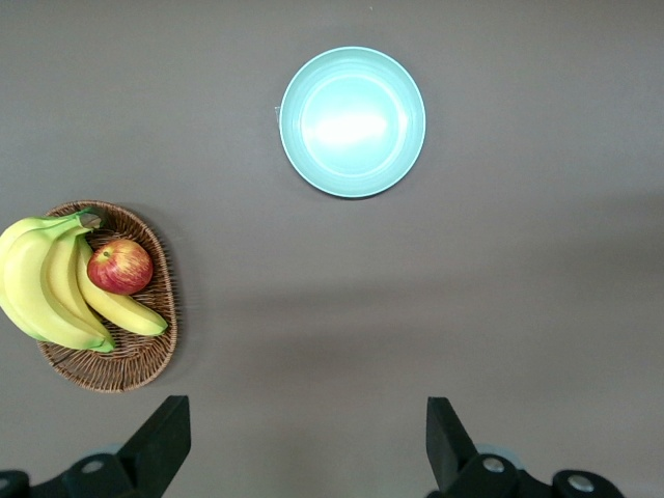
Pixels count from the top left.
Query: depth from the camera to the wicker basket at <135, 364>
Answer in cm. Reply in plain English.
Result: The camera is separated from the wicker basket at <135, 364> by 59.1 cm.
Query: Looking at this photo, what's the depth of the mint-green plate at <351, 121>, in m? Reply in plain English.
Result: The estimated depth of the mint-green plate at <351, 121> from the camera is 0.555 m.
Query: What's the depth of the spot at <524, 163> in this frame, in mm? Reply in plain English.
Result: The spot at <524, 163> lies at roughly 574 mm from the camera.
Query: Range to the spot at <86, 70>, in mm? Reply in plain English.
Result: The spot at <86, 70> appears at a camera distance of 548 mm.
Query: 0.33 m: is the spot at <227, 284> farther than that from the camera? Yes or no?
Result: yes
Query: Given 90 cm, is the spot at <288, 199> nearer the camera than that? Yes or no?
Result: yes
